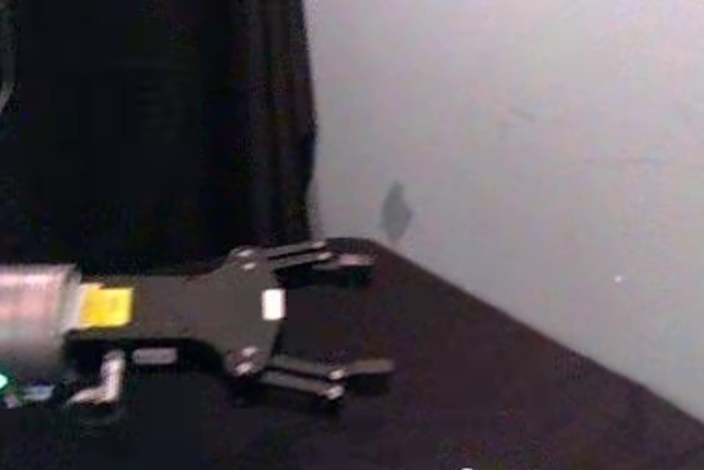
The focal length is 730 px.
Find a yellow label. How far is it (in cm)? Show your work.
Location: (104, 303)
Edge pixels: (80, 305), (130, 310)
Span in pixels = sqrt((130 - 80)^2 + (310 - 305)^2) = 50 px
Physical span: about 2.3 cm
Depth = focal length * physical span / span in pixels = 730 * 2.3 / 50 = 33.6 cm
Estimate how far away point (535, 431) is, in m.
0.49
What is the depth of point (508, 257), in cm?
67.0
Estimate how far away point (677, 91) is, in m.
0.48
